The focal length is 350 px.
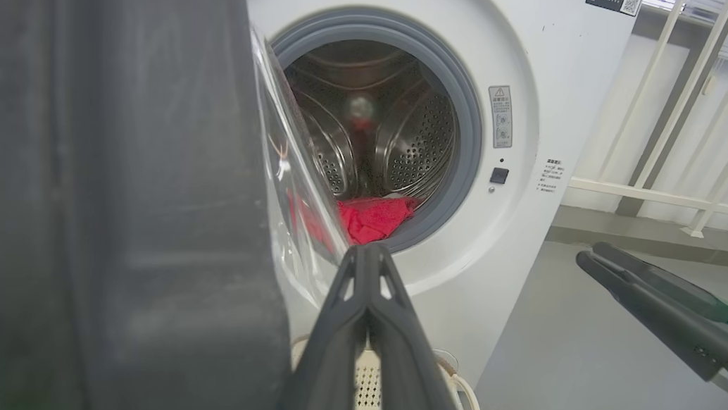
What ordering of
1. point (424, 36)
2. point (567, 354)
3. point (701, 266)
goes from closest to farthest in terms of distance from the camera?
point (424, 36) → point (567, 354) → point (701, 266)

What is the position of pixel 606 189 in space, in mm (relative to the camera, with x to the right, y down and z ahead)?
(992, -65, 1380)

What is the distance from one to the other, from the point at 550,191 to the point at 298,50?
0.359m

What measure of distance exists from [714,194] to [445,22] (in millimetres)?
1702

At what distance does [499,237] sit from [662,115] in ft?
4.390

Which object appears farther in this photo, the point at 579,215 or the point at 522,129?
the point at 579,215

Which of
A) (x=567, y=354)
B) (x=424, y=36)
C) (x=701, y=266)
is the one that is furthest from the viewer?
(x=701, y=266)

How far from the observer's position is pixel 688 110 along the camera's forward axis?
4.208 ft

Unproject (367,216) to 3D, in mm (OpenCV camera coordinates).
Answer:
(5, 19, 549)

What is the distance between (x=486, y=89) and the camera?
0.418 metres

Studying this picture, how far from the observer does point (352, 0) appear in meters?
0.383

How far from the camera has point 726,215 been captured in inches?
56.43

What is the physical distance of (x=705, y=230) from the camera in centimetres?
145.2

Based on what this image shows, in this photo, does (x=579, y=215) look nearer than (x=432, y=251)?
No

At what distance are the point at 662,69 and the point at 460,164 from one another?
1.333 meters

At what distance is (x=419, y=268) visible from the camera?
526 millimetres

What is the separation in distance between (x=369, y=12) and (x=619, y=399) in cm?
93.3

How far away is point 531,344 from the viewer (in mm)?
835

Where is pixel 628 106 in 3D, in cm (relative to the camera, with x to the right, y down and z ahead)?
(99.8, -37.5, 127.5)

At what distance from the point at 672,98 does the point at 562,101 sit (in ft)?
4.381

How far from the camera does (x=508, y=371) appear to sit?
744 mm

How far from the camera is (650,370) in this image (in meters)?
0.830

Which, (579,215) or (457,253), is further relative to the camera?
(579,215)
